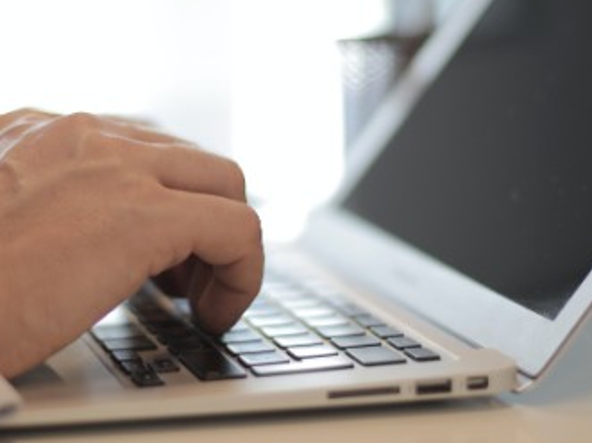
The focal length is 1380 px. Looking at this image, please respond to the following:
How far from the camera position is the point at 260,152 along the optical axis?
188 inches

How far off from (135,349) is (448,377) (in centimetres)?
15

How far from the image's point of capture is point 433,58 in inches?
39.6

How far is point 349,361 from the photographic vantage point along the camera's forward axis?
2.06 ft

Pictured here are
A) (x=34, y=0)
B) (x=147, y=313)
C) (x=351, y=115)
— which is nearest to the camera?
(x=147, y=313)

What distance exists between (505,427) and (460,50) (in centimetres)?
43

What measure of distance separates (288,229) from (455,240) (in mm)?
284

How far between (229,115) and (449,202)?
400cm

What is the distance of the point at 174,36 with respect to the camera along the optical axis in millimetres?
4735

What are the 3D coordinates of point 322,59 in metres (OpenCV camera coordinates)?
(0.09, -0.57, 4.86)

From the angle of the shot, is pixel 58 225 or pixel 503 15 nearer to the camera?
pixel 58 225

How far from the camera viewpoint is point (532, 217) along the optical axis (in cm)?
73

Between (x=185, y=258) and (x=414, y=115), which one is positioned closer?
(x=185, y=258)

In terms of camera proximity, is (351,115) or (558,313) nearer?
(558,313)

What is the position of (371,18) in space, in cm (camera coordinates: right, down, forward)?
(27, -73, 496)

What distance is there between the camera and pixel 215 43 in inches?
187

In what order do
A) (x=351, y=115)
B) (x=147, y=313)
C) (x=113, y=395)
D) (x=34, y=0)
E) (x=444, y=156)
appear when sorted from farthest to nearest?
(x=34, y=0), (x=351, y=115), (x=444, y=156), (x=147, y=313), (x=113, y=395)

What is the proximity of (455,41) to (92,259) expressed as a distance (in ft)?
1.54

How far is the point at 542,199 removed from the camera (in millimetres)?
738

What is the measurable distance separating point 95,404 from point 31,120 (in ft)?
0.66

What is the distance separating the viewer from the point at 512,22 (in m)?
0.92

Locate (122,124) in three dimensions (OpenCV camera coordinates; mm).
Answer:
(-88, -49, 696)

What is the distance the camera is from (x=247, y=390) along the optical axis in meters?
0.59
